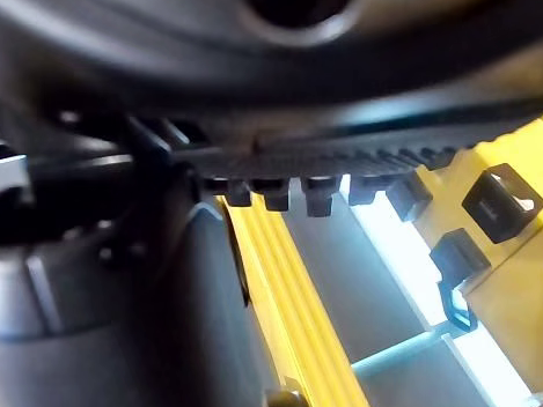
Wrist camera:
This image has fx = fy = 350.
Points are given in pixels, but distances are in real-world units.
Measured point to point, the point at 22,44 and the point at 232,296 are 2.0 inches apart.
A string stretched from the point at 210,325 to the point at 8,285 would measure 1.2 inches.
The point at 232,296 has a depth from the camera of 2.7 inches.
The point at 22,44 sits 1.7 inches from the camera.
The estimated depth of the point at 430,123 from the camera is 1.9 inches.
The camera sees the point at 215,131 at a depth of 2.0 inches.
